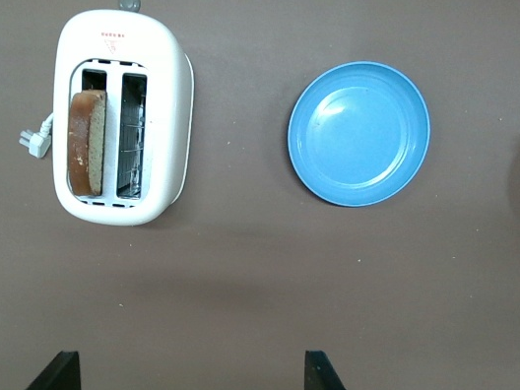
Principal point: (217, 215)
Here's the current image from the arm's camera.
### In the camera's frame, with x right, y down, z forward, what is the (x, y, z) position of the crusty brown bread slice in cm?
(-11.9, -8.7, 34.7)

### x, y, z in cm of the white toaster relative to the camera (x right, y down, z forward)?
(-9.7, -16.0, 38.1)

